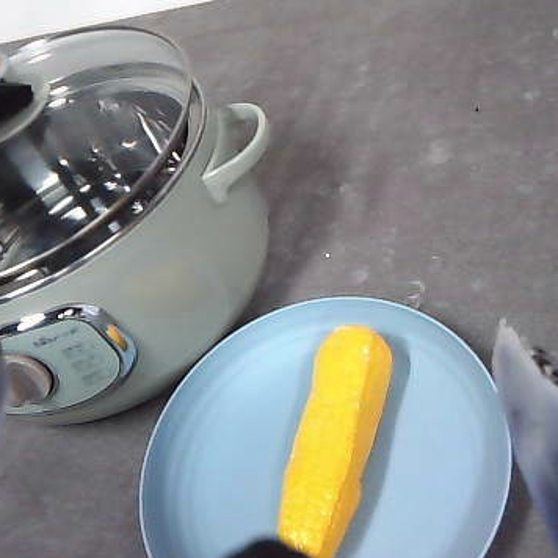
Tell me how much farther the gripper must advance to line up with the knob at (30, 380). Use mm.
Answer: 222 millimetres along the approach axis.
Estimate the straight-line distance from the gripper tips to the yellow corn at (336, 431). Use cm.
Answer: 24.4 centimetres from the fingertips.
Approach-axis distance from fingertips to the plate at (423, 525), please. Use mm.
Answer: The plate at (423, 525): 151 millimetres.
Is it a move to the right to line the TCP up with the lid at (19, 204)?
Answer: No.
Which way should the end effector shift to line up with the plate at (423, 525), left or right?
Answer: Easy: right.
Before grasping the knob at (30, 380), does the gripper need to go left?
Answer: Yes.
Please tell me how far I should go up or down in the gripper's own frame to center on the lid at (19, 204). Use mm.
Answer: Go 111 millimetres down.
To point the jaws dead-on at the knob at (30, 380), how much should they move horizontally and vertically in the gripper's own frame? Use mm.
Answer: It's 126 millimetres left and 153 millimetres down.
